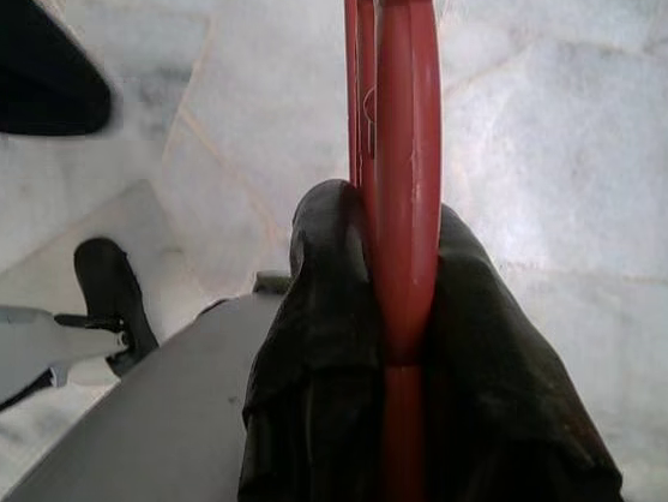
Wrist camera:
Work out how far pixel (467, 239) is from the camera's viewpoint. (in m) 0.074 meters
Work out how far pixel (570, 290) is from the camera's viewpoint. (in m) 0.669 meters
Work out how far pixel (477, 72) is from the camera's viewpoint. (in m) 0.620 meters
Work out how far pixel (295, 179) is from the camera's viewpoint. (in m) 0.627 meters
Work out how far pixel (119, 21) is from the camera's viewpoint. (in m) 0.602 meters
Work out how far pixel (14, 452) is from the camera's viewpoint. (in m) 0.661 meters
